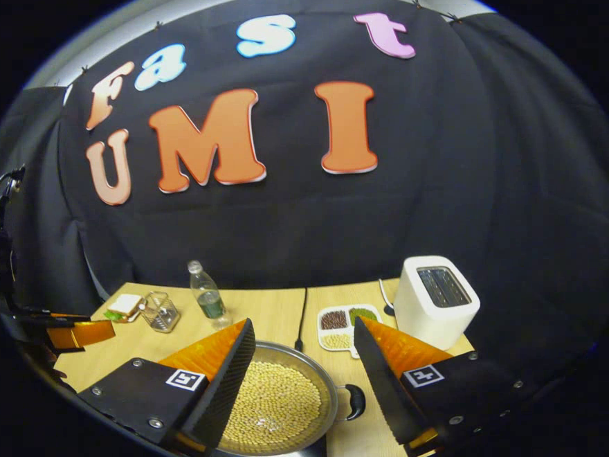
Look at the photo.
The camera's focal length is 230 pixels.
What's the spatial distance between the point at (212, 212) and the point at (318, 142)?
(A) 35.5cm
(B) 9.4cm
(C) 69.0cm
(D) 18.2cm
A

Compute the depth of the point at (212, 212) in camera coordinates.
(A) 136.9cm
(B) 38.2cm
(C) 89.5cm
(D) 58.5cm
D

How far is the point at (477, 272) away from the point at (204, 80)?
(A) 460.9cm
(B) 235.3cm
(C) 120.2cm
C

